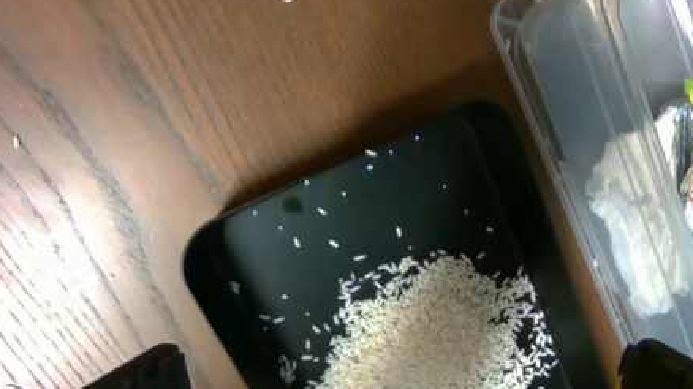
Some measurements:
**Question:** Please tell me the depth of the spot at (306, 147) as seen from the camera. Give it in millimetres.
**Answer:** 299

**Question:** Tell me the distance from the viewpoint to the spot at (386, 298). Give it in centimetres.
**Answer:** 31.9

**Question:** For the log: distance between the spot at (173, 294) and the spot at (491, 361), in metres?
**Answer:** 0.206

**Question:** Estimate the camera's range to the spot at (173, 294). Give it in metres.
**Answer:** 0.300

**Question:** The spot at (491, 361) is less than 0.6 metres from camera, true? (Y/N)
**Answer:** Y

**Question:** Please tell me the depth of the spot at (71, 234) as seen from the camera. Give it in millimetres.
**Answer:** 286

